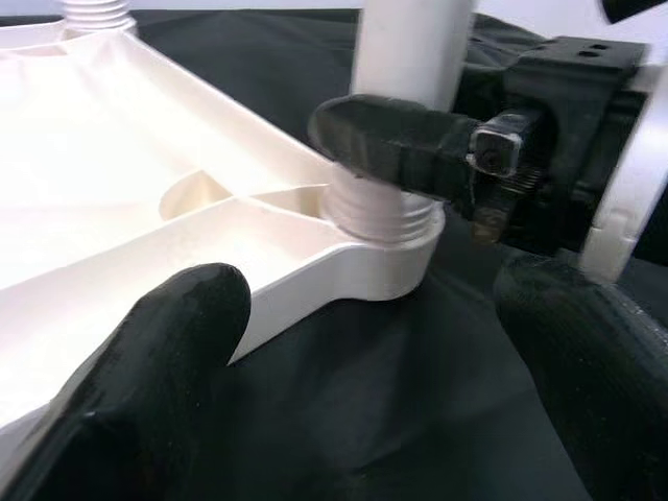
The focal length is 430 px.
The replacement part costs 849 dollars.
What's the as-the-crow-flies distance from the point at x=432, y=319 to the corner socket at x=381, y=224? Measure in metres.
They're about 0.048 m apart.
i need the depth for the corner socket at x=381, y=224
Measure in metres.
0.157 m from the camera.
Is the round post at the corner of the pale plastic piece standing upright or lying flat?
The post is standing upright.
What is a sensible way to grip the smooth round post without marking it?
Gently, with soft padded fingertips
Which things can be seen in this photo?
There is a white plastic frame or tray with round corners, a white post, black gripper fingers, a black mechanical part and a dark cloth.
Estimate the camera's range to the point at x=487, y=159. Measure in metres.
Depth: 0.098 m.
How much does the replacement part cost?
The replacement part costs 849 dollars.
